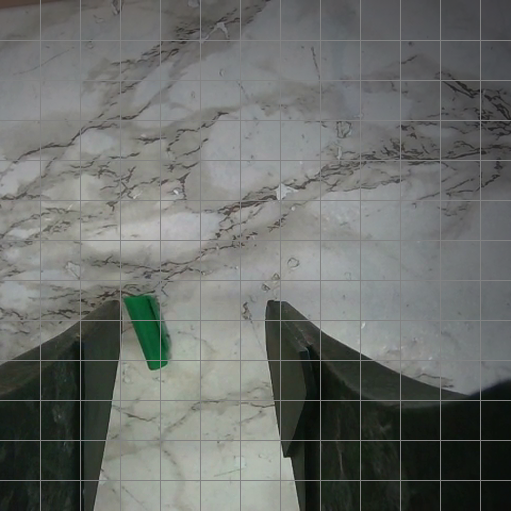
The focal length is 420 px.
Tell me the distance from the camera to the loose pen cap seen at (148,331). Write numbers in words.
Twenty-two centimetres.

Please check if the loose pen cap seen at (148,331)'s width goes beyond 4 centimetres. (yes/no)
No.

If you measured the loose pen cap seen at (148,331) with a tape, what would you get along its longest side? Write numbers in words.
Four centimetres.

